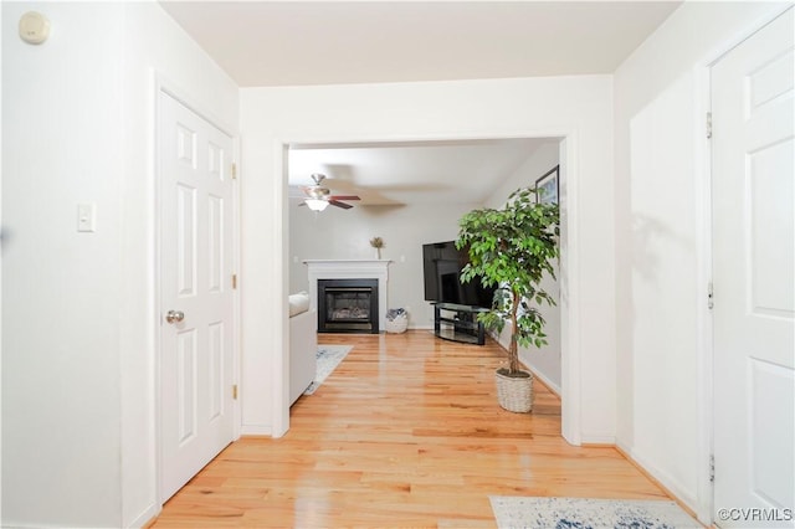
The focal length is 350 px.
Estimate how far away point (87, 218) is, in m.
1.429
